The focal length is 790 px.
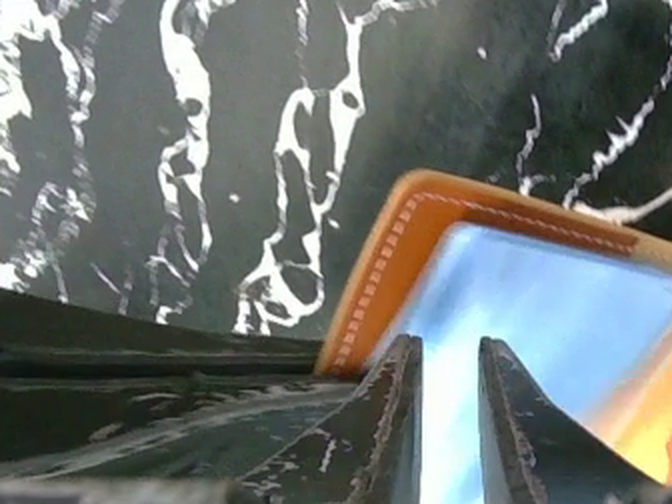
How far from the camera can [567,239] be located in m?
0.152

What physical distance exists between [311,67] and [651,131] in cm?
10.0

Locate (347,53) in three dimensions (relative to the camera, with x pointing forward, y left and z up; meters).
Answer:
(0.222, -0.004, 0.056)

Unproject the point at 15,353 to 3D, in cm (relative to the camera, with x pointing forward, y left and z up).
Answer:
(13.1, 4.9, -1.6)

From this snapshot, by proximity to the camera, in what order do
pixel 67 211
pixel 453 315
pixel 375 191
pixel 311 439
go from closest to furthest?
pixel 311 439 < pixel 453 315 < pixel 375 191 < pixel 67 211

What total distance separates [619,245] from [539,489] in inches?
3.73

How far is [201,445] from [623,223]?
11.2cm

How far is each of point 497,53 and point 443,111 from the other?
0.022 meters

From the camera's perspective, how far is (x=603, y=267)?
15.4cm

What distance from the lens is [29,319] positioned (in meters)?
0.138

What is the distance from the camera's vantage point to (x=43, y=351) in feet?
0.439

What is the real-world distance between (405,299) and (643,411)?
72mm

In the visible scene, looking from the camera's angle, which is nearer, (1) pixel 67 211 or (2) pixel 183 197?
(2) pixel 183 197

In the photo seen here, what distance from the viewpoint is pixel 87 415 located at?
0.422ft

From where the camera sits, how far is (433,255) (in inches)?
5.81

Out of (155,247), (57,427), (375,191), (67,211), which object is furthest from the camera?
(67,211)

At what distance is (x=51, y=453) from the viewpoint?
0.396ft

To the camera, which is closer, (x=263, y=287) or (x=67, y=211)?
(x=263, y=287)

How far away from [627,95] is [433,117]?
0.053 metres

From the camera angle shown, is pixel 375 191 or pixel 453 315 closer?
pixel 453 315

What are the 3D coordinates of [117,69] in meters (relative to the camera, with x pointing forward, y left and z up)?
(0.278, 0.073, 0.062)

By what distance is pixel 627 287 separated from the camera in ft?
0.519

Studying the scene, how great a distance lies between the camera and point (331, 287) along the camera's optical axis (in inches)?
9.70
